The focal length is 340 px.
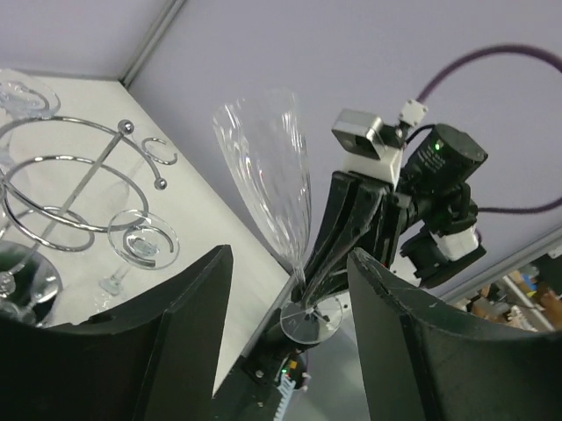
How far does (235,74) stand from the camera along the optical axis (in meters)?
0.876

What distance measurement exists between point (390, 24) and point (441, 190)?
1.693 feet

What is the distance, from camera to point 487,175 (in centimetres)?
74.2

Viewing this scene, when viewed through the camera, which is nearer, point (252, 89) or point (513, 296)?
point (252, 89)

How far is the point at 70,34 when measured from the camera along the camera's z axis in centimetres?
73.0

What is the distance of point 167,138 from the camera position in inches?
36.67

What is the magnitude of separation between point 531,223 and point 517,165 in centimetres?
13.8

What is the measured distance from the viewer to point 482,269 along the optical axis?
2.676 feet

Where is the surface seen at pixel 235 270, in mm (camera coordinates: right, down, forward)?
(-113, 135, 779)

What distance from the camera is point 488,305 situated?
3.271 feet

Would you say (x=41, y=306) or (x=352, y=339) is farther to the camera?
(x=352, y=339)

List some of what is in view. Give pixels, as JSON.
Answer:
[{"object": "ring", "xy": [140, 246]}, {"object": "glass", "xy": [268, 189]}]

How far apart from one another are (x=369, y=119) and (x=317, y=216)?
0.626m

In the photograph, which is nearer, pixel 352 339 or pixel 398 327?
pixel 398 327

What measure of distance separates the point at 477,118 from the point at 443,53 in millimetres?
153

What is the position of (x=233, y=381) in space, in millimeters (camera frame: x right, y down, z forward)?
(-90, 292, 585)

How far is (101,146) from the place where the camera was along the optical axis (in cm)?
71.4

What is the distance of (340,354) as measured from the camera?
0.862 m
